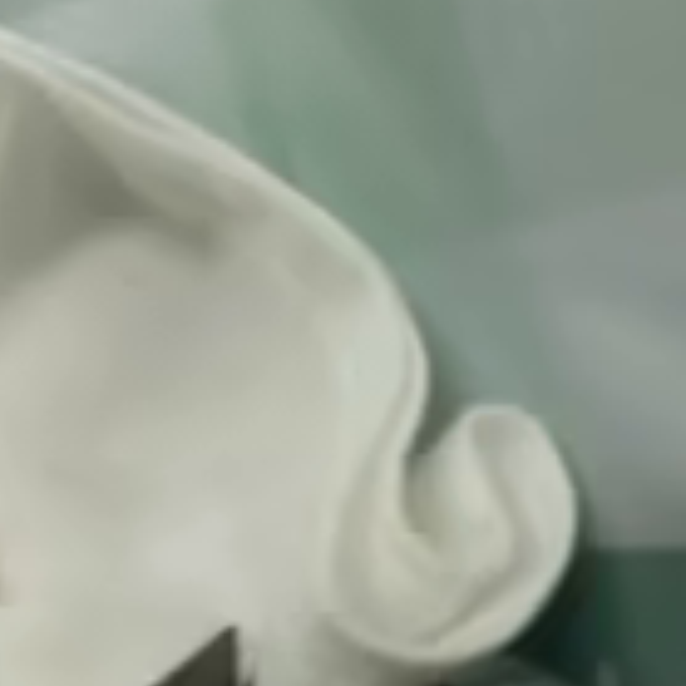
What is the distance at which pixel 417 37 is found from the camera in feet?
0.425

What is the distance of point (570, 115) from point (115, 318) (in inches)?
2.71

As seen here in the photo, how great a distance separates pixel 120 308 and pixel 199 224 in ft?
0.056

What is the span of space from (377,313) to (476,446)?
20 millimetres

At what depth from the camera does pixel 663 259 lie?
11.5 centimetres

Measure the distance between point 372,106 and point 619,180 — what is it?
0.108 ft

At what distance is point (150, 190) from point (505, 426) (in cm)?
5.8

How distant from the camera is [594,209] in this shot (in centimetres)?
11.9

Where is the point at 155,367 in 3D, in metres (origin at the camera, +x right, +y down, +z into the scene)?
(-0.026, 0.003, 0.154)

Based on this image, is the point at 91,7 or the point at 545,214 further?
the point at 91,7

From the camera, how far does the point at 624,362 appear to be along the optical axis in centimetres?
11.8

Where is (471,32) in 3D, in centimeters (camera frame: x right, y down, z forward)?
(1.3, -3.3, 12.4)

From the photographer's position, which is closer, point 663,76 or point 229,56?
point 663,76

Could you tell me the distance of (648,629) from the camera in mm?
123

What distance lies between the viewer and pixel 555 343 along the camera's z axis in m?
0.123

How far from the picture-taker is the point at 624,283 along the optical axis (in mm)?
118

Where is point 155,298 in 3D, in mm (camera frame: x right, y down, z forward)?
(-26, -6, 155)

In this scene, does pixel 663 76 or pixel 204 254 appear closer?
pixel 663 76

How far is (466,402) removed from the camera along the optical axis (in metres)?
0.132

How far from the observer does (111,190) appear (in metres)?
0.155
